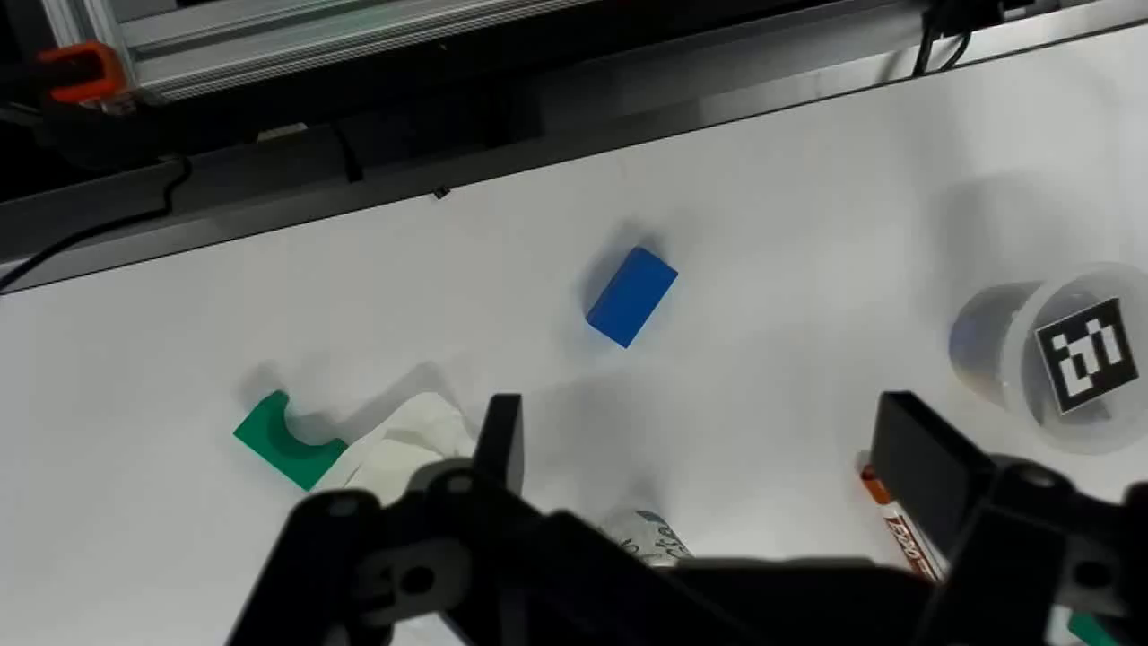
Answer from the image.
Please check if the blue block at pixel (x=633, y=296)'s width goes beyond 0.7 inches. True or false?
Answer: true
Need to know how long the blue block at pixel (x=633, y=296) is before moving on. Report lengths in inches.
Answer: 2.4 inches
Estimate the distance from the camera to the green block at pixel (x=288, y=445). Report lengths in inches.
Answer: 17.1 inches
